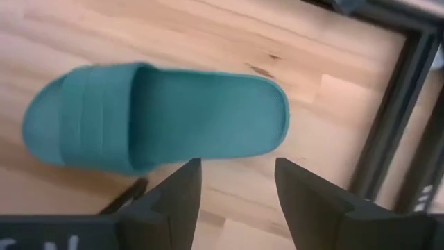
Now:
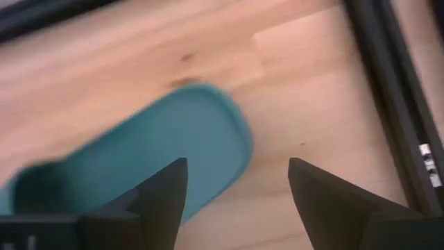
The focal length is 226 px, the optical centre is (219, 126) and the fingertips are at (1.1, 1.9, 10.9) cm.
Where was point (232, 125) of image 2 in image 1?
[278, 122]
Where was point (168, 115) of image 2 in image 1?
[243, 88]
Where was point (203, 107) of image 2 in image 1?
[267, 99]
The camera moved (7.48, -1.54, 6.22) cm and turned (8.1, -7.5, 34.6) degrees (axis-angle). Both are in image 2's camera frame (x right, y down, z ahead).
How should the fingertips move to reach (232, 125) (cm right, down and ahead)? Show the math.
Same point in image 1: (278, 122)
Lens distortion: small
Corrected for the turn = (278, 122) rotated by (-8.1, 7.5, -34.6) degrees = (305, 110)
Shift in x = 305 - 232 = 73 px
Pixels from centre = 305 - 219 = 86 px
Depth = (focal length × move right - pixels from centre × move ahead) / shift = (226 × 7.48 - 86 × 6.22) / 73 = (1690.48 - 534.92) / 73 = 1155.56 / 73 = 15.8 cm
Right of the camera = (x - centre x) × depth / focal length = (232 - 219) × 15.8 / 226 = 0.9 cm
Down from the camera = (y - centre y) × depth / focal length = (125 - 126) × 15.8 / 226 = -0.1 cm
Offset = (right, down, depth) - fingertips = (0.9, -0.1, 15.8) - (1.1, 1.9, 10.9) = (-0.2, -2.0, 4.9) cm
Would closing now pinch that exact spot? no
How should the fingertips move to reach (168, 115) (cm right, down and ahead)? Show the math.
Same point in image 1: (243, 88)
Lens distortion: small
Corrected for the turn = (243, 88) rotated by (-8.1, 7.5, -34.6) degrees = (254, 103)
Shift in x = 254 - 168 = 86 px
Pixels from centre = 254 - 219 = 35 px
Depth = (focal length × move right - pixels from centre × move ahead) / shift = (226 × 7.48 - 35 × 6.22) / 86 = (1690.48 - 217.7) / 86 = 1472.78 / 86 = 17.1 cm
Right of the camera = (x - centre x) × depth / focal length = (168 - 219) × 17.1 / 226 = -3.9 cm
Down from the camera = (y - centre y) × depth / focal length = (115 - 126) × 17.1 / 226 = -0.8 cm
Offset = (right, down, depth) - fingertips = (-3.9, -0.8, 17.1) - (1.1, 1.9, 10.9) = (-5.0, -2.7, 6.2) cm
Would closing now pinch that exact spot? no
